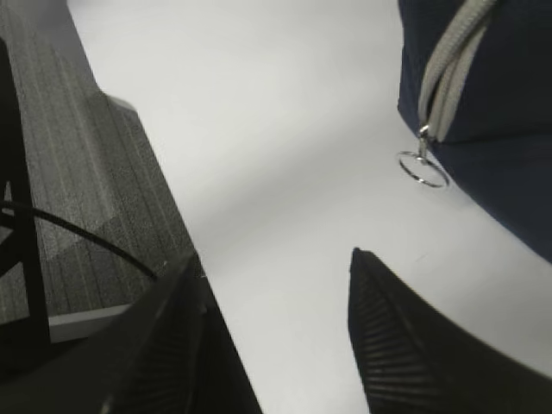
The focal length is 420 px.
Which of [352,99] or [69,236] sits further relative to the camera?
[69,236]

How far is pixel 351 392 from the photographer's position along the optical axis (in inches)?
9.63

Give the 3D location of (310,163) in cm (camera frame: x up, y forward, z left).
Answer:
(2.1, 31.7, -2.4)

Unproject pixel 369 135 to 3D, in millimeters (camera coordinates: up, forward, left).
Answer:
(41, 312, -68)

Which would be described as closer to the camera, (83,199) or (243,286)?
(243,286)

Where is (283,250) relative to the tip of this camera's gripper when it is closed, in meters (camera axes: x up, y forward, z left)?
(-0.016, 0.173, -0.005)

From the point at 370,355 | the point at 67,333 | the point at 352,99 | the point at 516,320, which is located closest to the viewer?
the point at 370,355

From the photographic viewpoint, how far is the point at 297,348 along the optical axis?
264 millimetres

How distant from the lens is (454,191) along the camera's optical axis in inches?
10.91

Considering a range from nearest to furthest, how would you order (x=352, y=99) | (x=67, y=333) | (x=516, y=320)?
(x=516, y=320), (x=352, y=99), (x=67, y=333)

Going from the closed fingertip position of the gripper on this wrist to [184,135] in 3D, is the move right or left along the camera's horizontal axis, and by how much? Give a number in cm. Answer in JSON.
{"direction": "left", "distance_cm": 7.9}

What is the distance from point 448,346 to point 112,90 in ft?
1.33

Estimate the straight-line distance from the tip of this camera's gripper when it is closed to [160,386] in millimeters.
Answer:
46

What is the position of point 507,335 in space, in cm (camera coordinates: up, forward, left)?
(-7.9, 23.4, -12.6)

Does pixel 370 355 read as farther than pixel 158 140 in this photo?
No

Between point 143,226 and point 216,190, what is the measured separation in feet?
3.35

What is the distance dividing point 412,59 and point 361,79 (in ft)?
0.52

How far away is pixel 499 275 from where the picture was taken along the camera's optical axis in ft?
0.81

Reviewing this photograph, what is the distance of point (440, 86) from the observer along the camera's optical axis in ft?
0.54

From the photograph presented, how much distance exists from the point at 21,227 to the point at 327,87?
0.36 m

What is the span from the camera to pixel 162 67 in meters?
0.41

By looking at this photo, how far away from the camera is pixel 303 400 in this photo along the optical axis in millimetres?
250

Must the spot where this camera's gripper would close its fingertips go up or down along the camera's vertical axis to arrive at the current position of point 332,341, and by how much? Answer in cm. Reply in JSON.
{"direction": "down", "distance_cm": 6.6}

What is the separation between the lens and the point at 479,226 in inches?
10.36

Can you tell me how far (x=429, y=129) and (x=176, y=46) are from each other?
0.30 metres

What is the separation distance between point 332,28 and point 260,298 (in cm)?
23.4

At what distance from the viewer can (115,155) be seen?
56.86 inches
